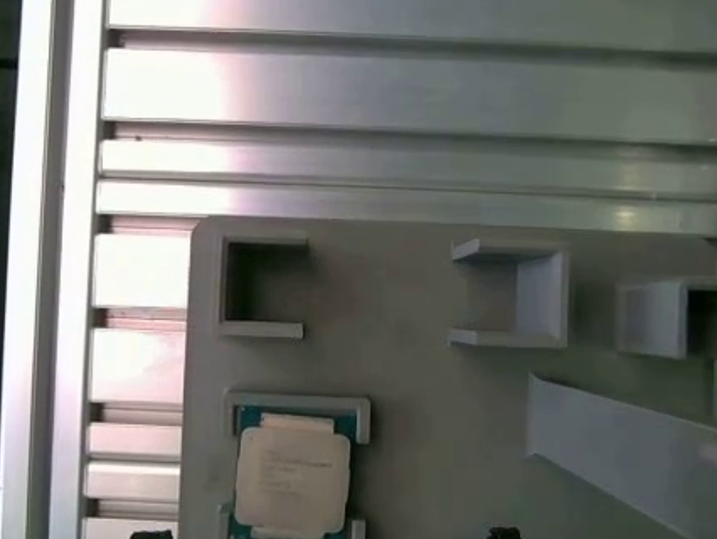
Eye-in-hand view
Q: Give me the range from the camera to the point at <423, 147>.
a) 29.1cm
b) 7.2cm
c) 18.3cm
d) 11.5cm
A: a
Q: camera to the point at <7, 135> distance pls
a) 46.7cm
b) 110.2cm
c) 71.7cm
A: b
Q: Calculate the distance from the point at <7, 135> to the point at <424, 384>.
a) 204.6cm
b) 107.7cm
c) 388.7cm
A: b
Q: How much distance separates the camera from the point at <541, 475>?
a) 14.3cm
b) 28.0cm
A: b
Q: please estimate depth for the point at <680, 199>
a) 30.0cm
b) 92.3cm
c) 52.6cm
A: a
